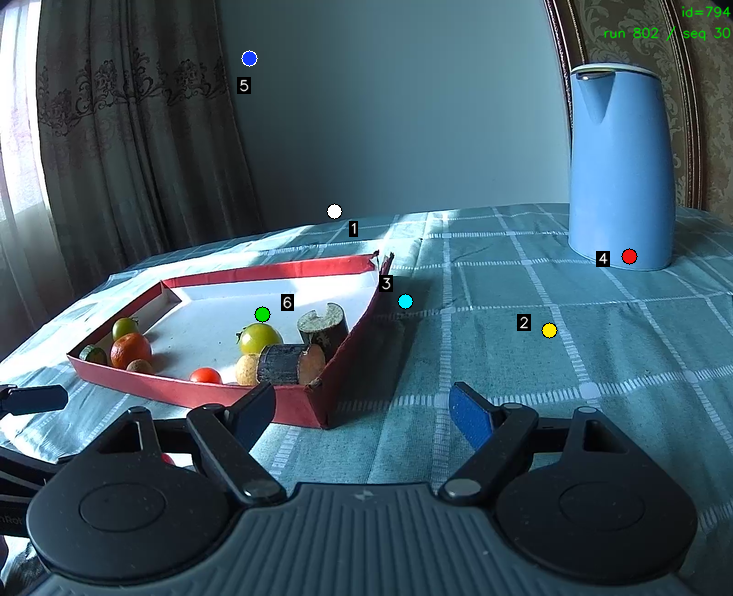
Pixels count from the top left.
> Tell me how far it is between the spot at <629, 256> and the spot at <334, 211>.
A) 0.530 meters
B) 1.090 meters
B
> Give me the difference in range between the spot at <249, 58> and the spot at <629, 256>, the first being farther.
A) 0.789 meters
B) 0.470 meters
A
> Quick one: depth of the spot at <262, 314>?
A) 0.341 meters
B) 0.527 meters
A
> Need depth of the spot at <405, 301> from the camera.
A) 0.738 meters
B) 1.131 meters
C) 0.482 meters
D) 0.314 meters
D
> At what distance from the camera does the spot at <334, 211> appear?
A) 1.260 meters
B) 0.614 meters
A
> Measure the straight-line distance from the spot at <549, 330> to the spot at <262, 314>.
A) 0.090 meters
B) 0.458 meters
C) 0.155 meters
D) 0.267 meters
D
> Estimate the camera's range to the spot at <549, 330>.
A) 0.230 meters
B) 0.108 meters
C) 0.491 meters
A
